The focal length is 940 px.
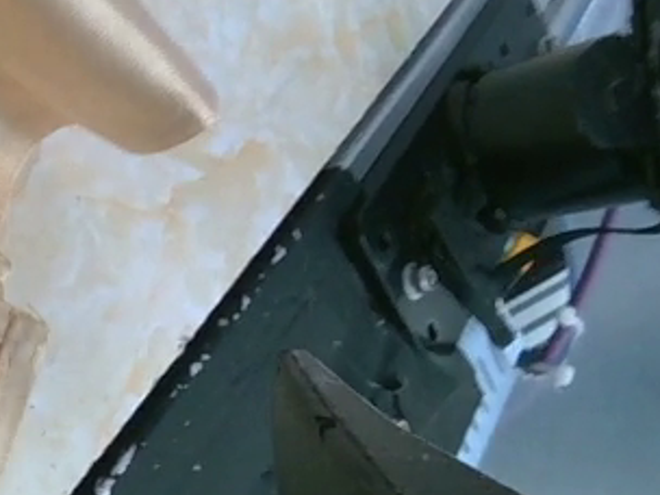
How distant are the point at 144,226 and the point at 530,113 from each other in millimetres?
171

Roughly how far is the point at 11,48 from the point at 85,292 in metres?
0.07

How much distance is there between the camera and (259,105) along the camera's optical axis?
0.31 metres

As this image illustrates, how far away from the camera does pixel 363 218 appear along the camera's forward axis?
33.0cm

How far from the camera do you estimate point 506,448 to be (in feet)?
1.32

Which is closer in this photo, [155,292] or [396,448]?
[396,448]

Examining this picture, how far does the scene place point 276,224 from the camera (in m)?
0.31

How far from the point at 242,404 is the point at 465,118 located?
16.1 cm

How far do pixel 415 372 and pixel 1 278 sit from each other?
6.97 inches

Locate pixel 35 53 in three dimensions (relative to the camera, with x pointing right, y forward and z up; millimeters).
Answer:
(-60, 184, 40)

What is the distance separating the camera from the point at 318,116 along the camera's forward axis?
1.093 ft

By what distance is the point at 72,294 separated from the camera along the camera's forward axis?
0.764ft

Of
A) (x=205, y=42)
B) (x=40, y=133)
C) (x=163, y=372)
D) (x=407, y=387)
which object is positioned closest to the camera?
(x=40, y=133)

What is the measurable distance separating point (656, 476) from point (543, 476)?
128 mm

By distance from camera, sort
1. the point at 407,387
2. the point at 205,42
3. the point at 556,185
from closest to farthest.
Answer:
the point at 205,42 < the point at 407,387 < the point at 556,185

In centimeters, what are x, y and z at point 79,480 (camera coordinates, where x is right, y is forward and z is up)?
(-6.2, 22.7, -5.9)

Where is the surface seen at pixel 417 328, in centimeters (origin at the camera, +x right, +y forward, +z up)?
(2.9, 34.7, -2.9)

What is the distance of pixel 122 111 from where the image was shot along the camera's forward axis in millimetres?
195

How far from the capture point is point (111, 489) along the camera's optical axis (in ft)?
0.77

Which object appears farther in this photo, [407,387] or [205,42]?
[407,387]

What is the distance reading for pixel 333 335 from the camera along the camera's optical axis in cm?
31.8

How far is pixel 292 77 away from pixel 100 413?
0.14 meters

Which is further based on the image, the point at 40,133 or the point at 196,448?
the point at 196,448
